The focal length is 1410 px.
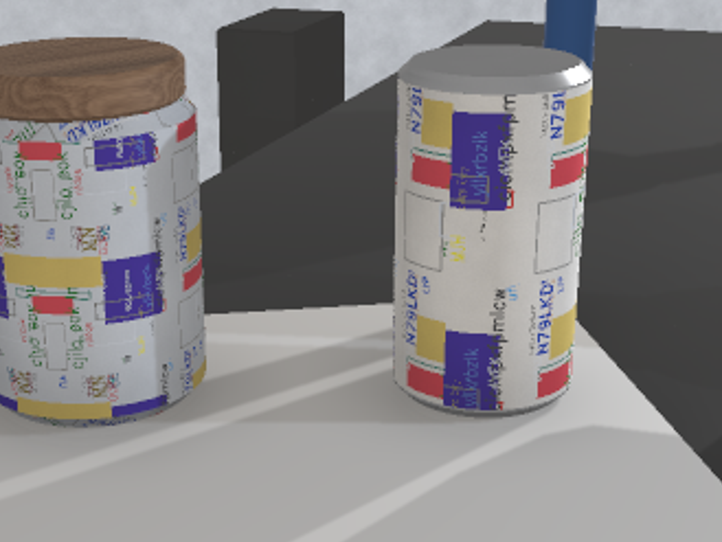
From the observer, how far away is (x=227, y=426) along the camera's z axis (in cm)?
49.7

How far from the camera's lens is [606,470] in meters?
0.47

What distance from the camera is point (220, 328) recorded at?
0.59 metres

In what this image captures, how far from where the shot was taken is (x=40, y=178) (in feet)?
1.51

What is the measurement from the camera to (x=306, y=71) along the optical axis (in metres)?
2.10

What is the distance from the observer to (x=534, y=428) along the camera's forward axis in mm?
498

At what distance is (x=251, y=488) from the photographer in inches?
17.86

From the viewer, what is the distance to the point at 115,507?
1.443 ft

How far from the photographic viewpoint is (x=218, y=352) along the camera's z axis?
56.2cm
